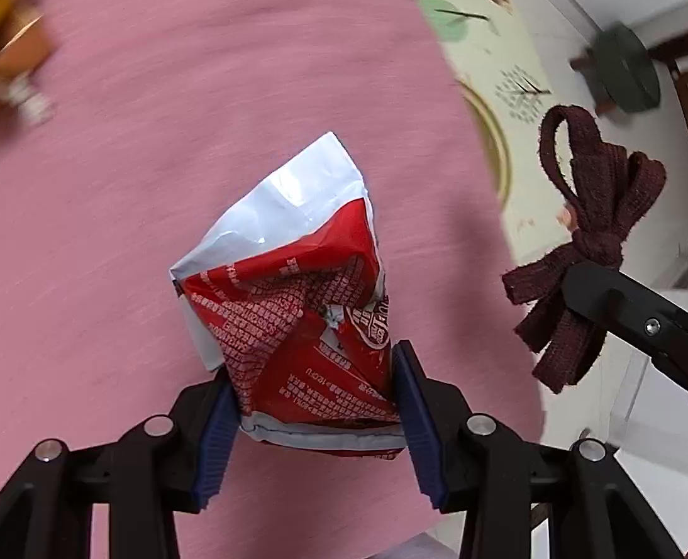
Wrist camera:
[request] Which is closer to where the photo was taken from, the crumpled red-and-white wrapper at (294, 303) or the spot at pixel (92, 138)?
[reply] crumpled red-and-white wrapper at (294, 303)
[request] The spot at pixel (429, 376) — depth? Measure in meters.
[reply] 0.24
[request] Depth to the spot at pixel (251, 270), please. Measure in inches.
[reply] 4
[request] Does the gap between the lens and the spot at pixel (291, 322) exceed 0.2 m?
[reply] No
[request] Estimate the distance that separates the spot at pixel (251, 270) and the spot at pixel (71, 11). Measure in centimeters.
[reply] 23
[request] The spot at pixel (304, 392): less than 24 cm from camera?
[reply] Yes
